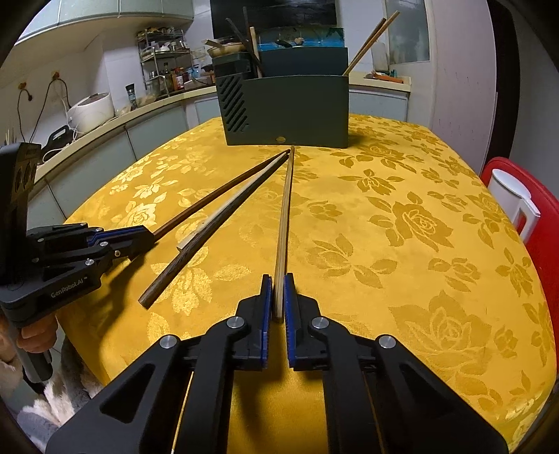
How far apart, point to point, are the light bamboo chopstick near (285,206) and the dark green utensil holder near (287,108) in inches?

7.2 in.

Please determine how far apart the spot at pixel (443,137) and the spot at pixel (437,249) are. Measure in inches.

29.6 in.

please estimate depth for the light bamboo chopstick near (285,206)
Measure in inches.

7.6 in.

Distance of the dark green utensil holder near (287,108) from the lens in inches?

11.2 in.

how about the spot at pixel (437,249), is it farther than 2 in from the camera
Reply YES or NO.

YES.

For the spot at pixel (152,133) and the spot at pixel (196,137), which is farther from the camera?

The spot at pixel (152,133).

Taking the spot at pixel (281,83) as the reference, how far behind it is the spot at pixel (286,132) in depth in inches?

2.1 in.

